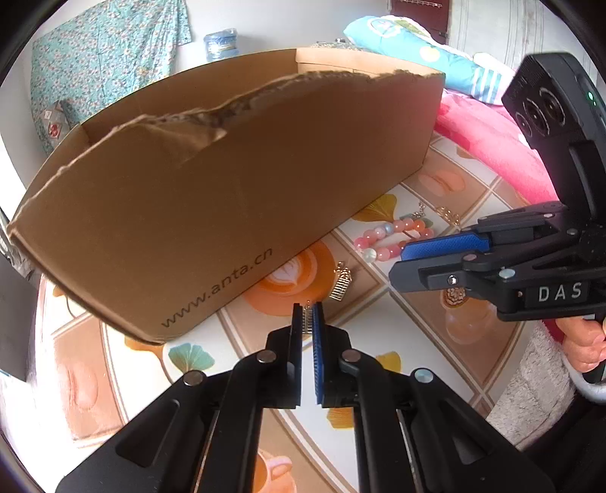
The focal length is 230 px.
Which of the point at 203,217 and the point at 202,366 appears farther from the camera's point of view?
the point at 202,366

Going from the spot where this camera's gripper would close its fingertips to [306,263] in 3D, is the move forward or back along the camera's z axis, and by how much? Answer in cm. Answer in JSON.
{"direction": "forward", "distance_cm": 2.5}

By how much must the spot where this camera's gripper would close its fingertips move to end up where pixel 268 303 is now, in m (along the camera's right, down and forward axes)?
(-0.021, -0.005, 0.009)

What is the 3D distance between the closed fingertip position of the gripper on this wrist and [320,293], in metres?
0.020

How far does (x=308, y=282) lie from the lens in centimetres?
14.7

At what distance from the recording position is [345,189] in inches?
5.55

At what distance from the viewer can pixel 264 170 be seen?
0.089 metres

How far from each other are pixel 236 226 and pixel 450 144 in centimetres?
30.6

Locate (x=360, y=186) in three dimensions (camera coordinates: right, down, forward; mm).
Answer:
(39, -48, 153)

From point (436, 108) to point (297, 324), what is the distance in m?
0.218

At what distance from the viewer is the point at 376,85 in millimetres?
94

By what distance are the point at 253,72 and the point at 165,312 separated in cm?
28.7

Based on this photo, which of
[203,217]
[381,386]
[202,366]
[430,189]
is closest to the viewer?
[381,386]

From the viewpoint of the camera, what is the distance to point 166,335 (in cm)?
11.5

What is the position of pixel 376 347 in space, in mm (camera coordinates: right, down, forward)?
(41, 52, 121)

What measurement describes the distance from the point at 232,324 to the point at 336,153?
11.2 centimetres

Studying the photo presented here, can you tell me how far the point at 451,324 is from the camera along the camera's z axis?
12.5cm

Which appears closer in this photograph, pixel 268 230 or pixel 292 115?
pixel 292 115

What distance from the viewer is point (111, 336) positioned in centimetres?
11.9

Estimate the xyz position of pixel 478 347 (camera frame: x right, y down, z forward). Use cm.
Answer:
(11.4, 6.0, 11.2)

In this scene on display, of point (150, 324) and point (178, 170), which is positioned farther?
point (150, 324)

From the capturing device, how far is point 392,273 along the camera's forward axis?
128mm

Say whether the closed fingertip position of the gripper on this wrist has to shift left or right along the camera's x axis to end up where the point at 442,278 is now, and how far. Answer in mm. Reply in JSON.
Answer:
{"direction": "right", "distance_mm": 69}

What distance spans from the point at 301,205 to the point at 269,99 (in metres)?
0.062

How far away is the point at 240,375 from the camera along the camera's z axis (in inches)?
2.70

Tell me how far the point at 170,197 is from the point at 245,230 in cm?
4.3

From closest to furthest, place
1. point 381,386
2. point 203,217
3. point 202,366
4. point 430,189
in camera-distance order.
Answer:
1. point 381,386
2. point 203,217
3. point 202,366
4. point 430,189
